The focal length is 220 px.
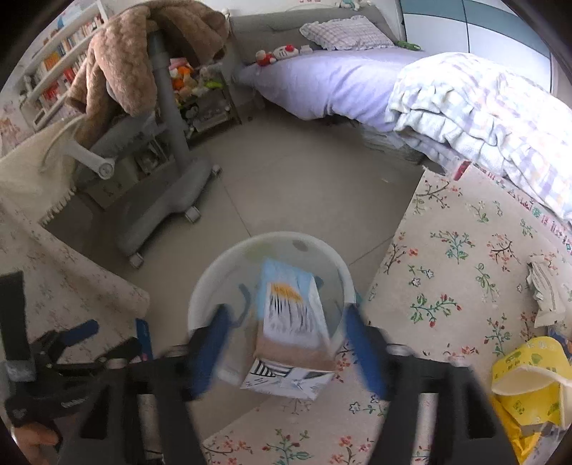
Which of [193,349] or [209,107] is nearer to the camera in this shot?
[193,349]

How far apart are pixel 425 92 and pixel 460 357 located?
417mm

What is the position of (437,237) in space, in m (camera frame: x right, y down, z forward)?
(0.165, -0.016, 0.201)

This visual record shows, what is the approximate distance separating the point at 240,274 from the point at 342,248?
36.9cm

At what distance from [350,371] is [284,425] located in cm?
7.1

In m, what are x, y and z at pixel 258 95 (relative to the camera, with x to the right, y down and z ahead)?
(-0.220, -1.174, 1.348)

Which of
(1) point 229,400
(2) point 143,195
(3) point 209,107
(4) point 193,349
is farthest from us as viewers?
(3) point 209,107

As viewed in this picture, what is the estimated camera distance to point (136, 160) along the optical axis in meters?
1.172

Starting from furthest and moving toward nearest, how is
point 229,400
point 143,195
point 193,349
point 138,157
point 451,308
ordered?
point 138,157 > point 143,195 > point 229,400 > point 451,308 > point 193,349

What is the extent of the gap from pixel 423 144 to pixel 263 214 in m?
0.545

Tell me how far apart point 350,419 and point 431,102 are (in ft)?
1.490

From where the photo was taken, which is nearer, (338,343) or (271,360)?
(271,360)

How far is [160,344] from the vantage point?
1.801ft

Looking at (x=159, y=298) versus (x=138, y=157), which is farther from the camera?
(x=138, y=157)

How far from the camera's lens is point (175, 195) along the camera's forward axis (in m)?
0.796

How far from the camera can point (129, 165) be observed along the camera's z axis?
111.6 cm

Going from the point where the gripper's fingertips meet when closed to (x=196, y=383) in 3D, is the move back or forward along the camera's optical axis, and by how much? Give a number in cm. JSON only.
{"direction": "back", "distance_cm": 6.9}

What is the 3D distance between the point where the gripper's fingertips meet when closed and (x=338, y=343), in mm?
73

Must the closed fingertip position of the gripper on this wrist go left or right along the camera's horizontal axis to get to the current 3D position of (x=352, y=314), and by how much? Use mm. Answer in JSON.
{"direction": "right", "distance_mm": 30}

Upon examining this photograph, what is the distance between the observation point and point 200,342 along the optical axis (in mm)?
77

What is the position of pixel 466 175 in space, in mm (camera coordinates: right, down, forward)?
(259, -110, 226)

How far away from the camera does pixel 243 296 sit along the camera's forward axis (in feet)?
1.073

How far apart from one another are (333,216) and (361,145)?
17.70 inches

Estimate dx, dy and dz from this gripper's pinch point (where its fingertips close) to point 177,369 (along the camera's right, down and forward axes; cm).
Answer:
(-4.0, 0.5, -6.7)

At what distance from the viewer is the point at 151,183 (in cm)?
93.6

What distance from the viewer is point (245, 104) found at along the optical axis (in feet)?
4.391

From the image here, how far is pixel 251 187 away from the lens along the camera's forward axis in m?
0.857
